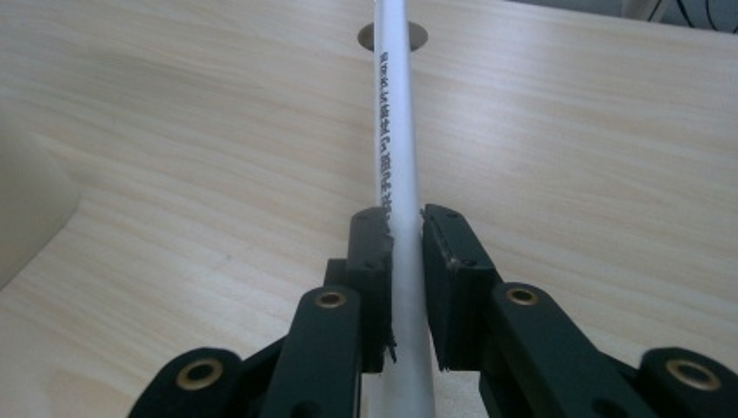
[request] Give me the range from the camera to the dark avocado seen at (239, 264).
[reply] Dark avocado not found
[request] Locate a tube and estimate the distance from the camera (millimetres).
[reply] (394, 157), 126 mm
